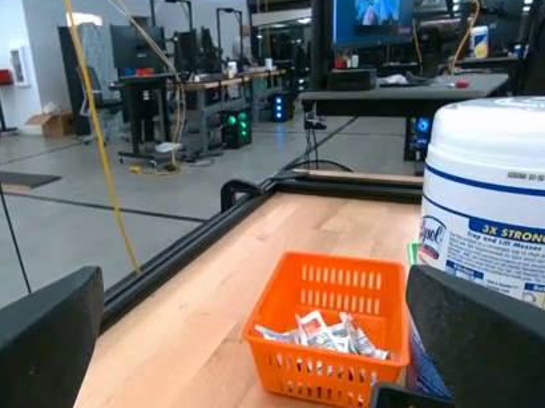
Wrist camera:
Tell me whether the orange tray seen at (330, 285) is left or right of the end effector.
right

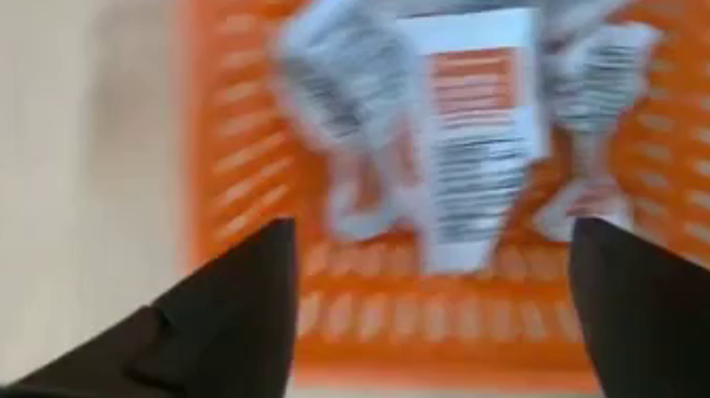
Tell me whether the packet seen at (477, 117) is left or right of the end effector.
right

